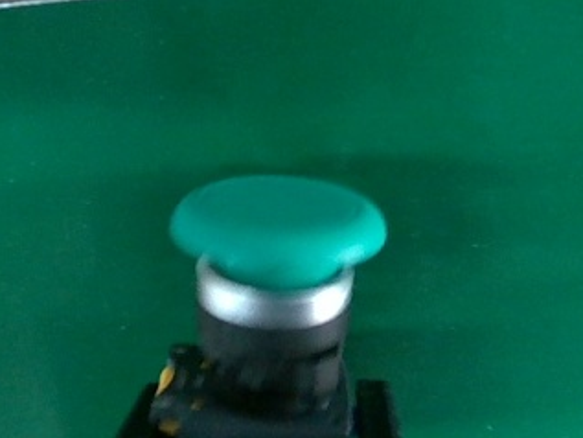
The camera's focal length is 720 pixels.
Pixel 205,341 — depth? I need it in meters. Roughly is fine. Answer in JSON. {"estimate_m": 0.13}
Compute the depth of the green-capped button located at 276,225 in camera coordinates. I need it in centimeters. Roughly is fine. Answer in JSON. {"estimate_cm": 12}
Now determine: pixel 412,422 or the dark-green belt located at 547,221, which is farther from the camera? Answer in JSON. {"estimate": "pixel 412,422"}
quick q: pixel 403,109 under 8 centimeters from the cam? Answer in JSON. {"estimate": false}
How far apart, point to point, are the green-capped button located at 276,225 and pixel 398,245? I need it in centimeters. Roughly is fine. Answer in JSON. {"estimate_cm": 5}
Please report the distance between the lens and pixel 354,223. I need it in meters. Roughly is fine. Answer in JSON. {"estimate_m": 0.12}
